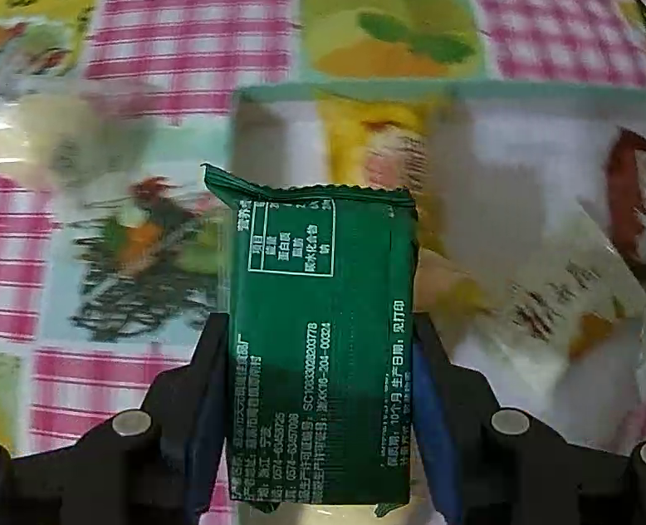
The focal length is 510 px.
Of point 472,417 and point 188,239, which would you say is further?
point 188,239

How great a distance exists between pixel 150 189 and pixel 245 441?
0.172m

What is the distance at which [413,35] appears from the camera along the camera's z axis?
0.905 ft

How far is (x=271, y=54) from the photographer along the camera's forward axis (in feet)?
0.875

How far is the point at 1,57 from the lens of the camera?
0.261 meters

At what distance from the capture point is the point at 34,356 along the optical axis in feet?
0.686

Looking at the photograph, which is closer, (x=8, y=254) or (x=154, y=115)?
(x=8, y=254)

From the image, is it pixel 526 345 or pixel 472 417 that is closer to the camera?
pixel 472 417

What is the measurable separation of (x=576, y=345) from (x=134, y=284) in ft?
0.653

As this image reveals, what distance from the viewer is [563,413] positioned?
209 millimetres

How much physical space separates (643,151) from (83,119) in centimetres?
28.8

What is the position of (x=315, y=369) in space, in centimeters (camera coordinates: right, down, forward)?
(-0.2, 2.2, 10.6)

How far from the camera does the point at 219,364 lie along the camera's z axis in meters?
0.103

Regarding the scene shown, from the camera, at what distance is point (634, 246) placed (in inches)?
8.37

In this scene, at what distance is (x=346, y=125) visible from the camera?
20.7 centimetres

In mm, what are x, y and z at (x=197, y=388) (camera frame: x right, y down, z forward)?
(-23, 24, 93)

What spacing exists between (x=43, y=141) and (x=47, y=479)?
18.0 cm

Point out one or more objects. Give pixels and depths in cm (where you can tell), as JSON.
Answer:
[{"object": "pale packet", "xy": [559, 299], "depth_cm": 20.6}, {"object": "yellow packet", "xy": [376, 140], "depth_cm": 20.0}, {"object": "checked tablecloth", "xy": [182, 24], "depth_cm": 27.2}, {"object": "clear-wrapped pale snack", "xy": [52, 140]}, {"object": "dark green snack packet", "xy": [323, 331], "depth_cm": 10.7}]
